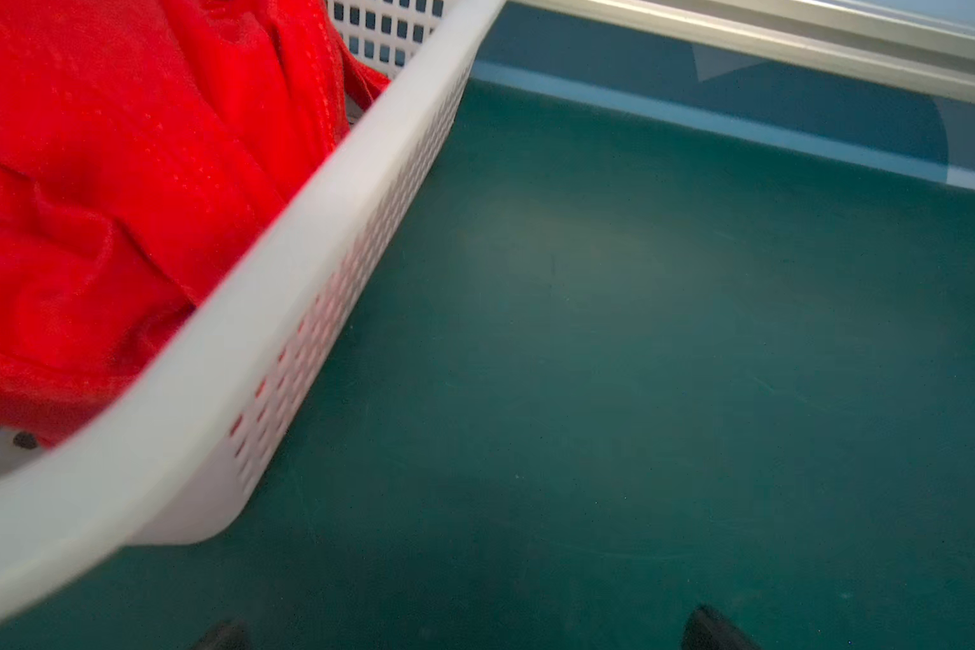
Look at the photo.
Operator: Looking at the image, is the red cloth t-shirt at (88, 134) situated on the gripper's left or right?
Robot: left
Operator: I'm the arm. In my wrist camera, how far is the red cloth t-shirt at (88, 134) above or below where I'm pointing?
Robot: 9 centimeters up
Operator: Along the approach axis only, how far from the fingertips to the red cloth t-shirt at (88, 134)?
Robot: 7 centimeters
